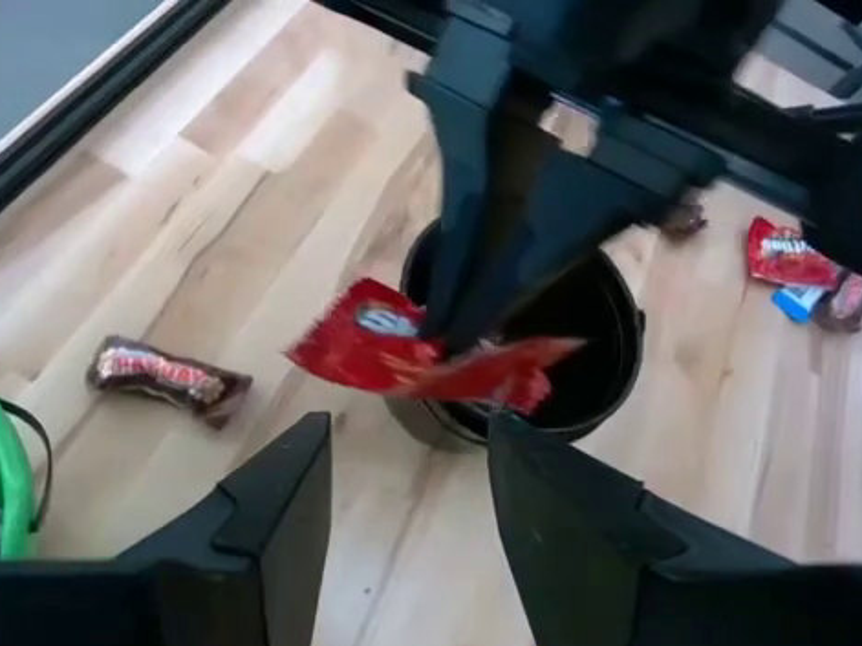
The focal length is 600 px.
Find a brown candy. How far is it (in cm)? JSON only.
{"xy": [165, 374], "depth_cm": 36.4}
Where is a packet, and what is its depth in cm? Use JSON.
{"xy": [429, 359], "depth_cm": 17.2}
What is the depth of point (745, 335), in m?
0.517
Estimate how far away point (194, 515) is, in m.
0.067
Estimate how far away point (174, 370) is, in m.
0.367
